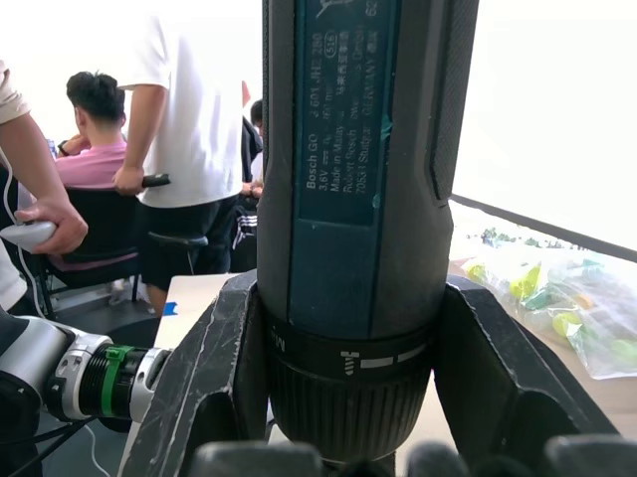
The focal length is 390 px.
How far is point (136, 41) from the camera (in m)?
1.005
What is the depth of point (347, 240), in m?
0.065
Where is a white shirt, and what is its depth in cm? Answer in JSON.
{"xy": [189, 55], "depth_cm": 108.2}
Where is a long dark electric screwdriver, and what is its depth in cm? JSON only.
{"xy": [363, 103], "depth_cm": 5.9}
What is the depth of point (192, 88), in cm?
110.7
